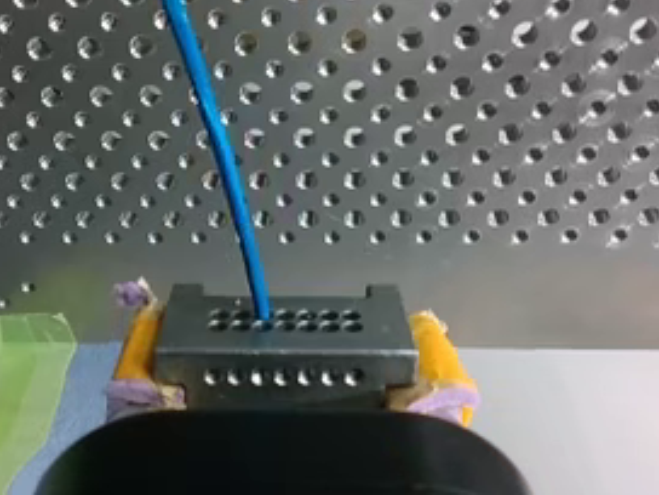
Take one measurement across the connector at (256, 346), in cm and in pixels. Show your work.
Real size ≈ 4.5 cm
Edges: (156, 345), (415, 348)
Size in the image = √((415 - 156)² + (348 - 345)²) = 259 px
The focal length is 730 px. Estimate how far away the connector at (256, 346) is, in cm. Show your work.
Depth = focal length × real size / size in the image = 730 × 4.5 / 259 = 12.7 cm
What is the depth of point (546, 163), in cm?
29.0
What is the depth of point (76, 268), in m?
0.345
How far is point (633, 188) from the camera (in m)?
0.294
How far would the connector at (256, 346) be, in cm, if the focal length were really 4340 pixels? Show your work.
Depth = focal length × real size / size in the image = 4340 × 4.5 / 259 = 75.4 cm
